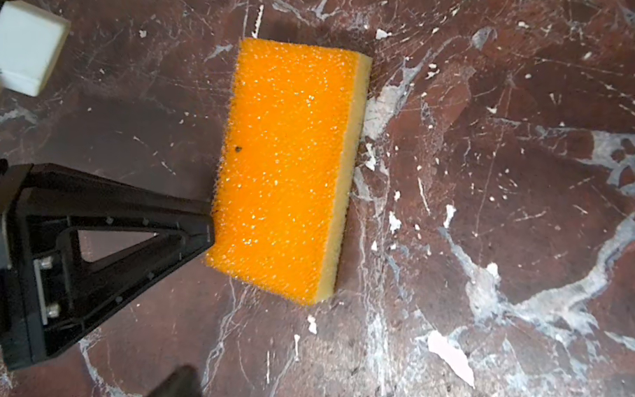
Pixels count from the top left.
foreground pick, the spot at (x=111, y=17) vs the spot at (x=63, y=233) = The spot at (x=63, y=233)
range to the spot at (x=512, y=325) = 202 millimetres
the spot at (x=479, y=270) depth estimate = 209 millimetres
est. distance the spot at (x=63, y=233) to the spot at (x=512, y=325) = 192 millimetres
